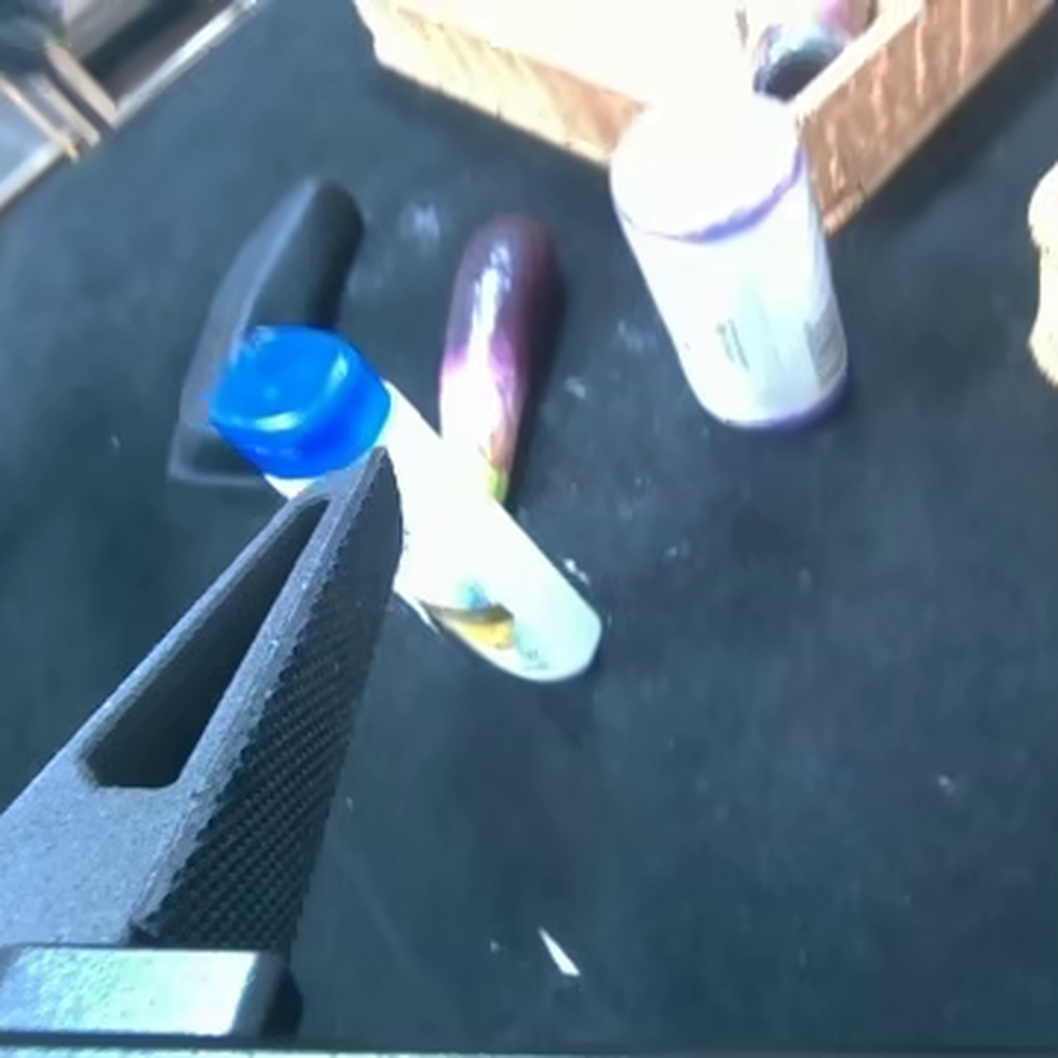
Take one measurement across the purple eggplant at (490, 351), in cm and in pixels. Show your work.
Real size ≈ 3.8 cm
Endpoints: (448, 341), (533, 363)
Size in the image = sqrt((533 - 448)^2 + (363 - 341)^2) = 88 px
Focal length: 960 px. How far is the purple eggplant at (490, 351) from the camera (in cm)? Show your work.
Distance = focal length * real size / size in the image = 960 * 3.8 / 88 = 41.5 cm
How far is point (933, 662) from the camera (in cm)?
31.9
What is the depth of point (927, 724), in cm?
31.0
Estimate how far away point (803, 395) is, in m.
0.37
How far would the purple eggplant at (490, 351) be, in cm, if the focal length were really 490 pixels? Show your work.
Distance = focal length * real size / size in the image = 490 * 3.8 / 88 = 21.2 cm
